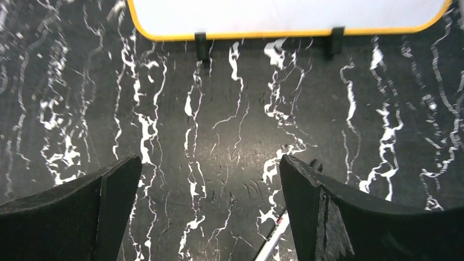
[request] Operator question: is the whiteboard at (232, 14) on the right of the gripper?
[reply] yes
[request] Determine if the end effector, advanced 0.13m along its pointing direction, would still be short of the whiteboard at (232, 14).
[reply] yes
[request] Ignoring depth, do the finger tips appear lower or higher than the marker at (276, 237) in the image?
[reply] In the image, the finger tips appear higher than the marker at (276, 237).
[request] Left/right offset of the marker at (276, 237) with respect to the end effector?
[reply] 6.7cm to the right or so.
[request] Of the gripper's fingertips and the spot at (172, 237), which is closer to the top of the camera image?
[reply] The gripper's fingertips are closer to the top edge than the spot at (172, 237).
